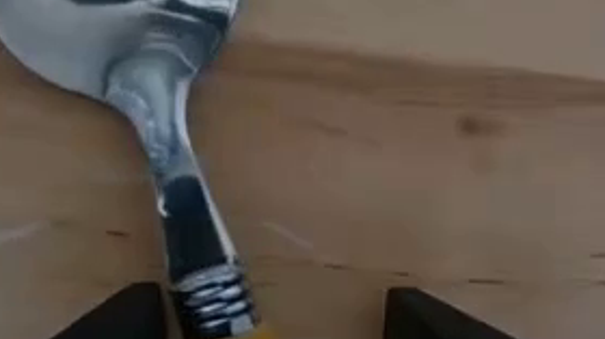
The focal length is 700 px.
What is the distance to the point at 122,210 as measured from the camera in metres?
0.099

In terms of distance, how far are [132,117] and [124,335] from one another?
3.1cm

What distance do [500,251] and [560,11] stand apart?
36 millimetres

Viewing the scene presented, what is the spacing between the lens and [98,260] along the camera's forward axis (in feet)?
0.323

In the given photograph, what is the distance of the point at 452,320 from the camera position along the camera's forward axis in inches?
3.66

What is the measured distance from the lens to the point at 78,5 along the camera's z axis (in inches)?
3.66

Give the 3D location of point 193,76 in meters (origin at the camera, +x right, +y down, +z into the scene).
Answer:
(-0.015, -0.013, 0.097)

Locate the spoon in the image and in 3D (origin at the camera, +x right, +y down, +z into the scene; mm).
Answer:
(169, 130), at (-19, -5, 96)

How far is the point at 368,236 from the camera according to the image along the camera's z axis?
0.344 feet

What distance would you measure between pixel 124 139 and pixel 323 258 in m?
0.034

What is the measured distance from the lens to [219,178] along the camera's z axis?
101 millimetres

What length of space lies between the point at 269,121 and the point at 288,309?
2.8cm

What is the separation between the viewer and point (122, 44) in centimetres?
9.5

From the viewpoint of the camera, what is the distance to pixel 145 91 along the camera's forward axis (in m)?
0.095

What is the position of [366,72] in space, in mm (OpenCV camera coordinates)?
(9, -14, 104)
